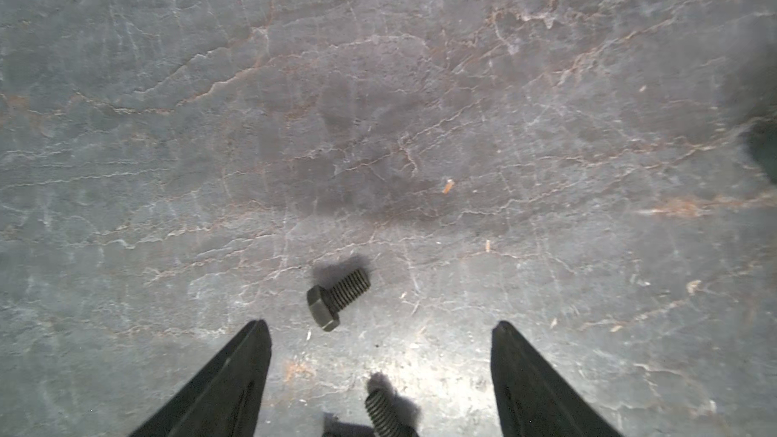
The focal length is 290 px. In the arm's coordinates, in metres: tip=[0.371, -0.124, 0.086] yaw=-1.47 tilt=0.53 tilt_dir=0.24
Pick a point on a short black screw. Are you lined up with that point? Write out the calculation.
Short black screw: pixel (338, 299)
Where the gripper would land: (383, 275)
Error right in the picture ≈ -0.025 m
Error up in the picture ≈ -0.010 m
Picture right, in the arm's axes = (cos(yaw), sin(yaw)) = (cos(-1.47), sin(-1.47)) = (0.101, -0.995)
Picture up, in the arm's axes = (-sin(yaw), cos(yaw)) = (0.995, 0.101)
Move = error right × picture right + error up × picture up = -0.025 × (0.101, -0.995) + (-0.010) × (0.995, 0.101) = (-0.012, 0.024) m
New position = tip + move = (0.371, -0.124) + (-0.012, 0.024) = (0.359, -0.100) m
Length of the move = √((-0.012)² + 0.024²) = 0.027 m
Lined up (within 0.02 m)? 0.027 ≥ 0.02, so no
